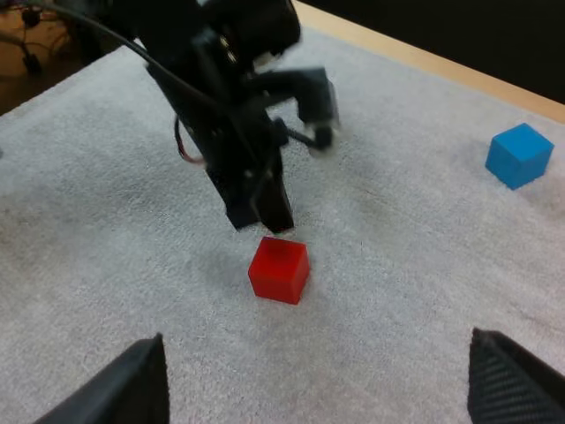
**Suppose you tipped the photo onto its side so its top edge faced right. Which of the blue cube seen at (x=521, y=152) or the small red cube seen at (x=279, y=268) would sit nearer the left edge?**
the small red cube

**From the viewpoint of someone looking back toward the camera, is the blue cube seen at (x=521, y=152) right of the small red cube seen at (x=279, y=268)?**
no

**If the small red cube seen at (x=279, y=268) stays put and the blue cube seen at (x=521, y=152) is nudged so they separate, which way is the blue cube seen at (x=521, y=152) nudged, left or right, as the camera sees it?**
right

